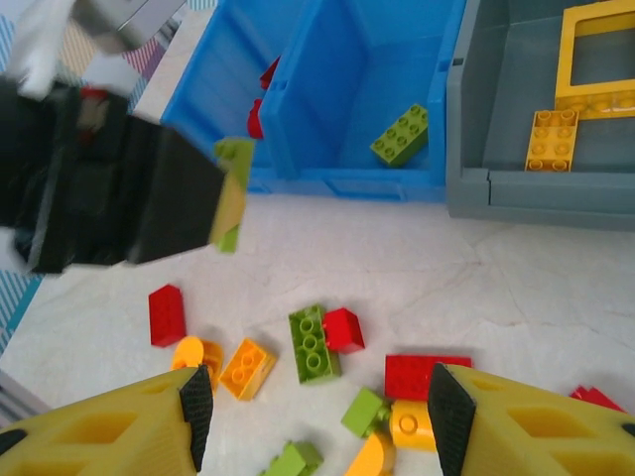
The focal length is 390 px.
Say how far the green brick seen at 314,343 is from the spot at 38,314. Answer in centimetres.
My estimate is 47.6 centimeters.

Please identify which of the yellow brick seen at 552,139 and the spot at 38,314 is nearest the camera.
The yellow brick seen at 552,139 is the nearer one.

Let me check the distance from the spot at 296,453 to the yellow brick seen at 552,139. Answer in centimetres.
31.9 centimeters

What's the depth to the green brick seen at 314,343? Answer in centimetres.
About 34.5 centimeters.

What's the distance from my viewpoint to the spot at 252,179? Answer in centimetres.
Roughly 40.7 centimeters.

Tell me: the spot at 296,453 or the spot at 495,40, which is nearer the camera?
The spot at 296,453 is closest.

